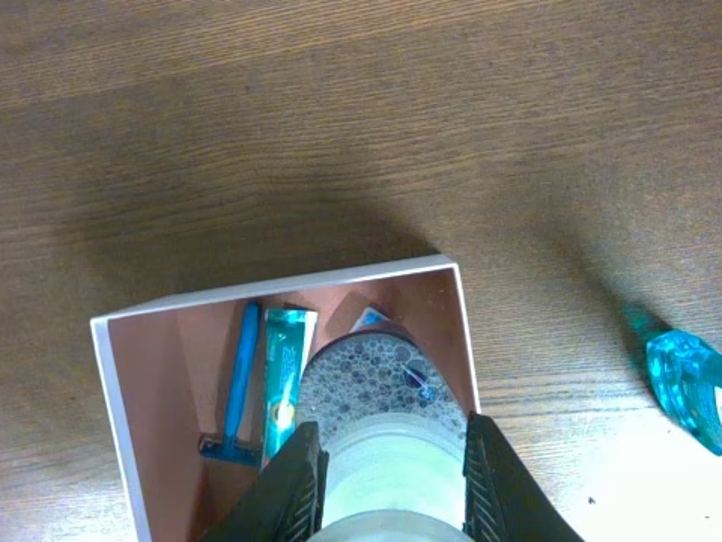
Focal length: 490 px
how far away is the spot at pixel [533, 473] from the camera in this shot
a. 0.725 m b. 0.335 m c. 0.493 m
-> b. 0.335 m
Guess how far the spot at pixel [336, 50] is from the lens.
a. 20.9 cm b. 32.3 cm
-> b. 32.3 cm
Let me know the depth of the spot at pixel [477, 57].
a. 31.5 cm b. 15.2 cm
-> a. 31.5 cm
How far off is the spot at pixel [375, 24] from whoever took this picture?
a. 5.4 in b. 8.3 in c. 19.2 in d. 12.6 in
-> d. 12.6 in
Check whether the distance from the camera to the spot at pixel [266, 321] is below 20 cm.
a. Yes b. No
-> b. No
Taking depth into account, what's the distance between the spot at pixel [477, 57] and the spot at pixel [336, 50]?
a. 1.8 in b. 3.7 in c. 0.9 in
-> b. 3.7 in
